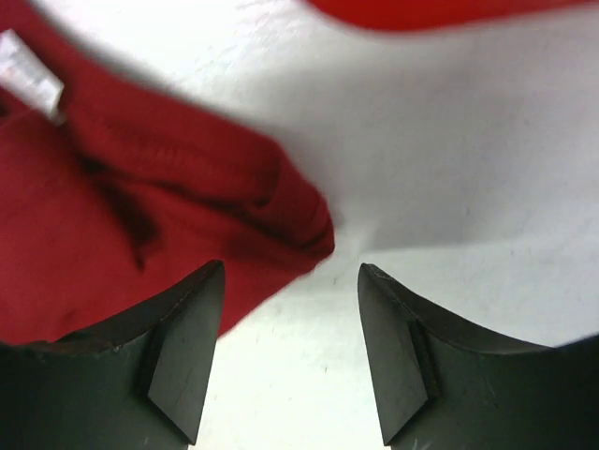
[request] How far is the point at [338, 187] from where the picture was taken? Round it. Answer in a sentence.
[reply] The camera sees the point at [338, 187] at a depth of 15 cm.
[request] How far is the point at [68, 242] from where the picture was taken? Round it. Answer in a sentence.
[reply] The camera sees the point at [68, 242] at a depth of 14 cm.
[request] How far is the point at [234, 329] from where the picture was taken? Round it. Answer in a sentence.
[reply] The camera sees the point at [234, 329] at a depth of 20 cm.
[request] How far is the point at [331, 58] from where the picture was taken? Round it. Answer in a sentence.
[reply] The camera sees the point at [331, 58] at a depth of 12 cm.
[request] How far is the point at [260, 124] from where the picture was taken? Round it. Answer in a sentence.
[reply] The camera sees the point at [260, 124] at a depth of 14 cm.
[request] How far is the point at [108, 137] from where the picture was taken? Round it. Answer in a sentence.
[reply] The camera sees the point at [108, 137] at a depth of 13 cm.
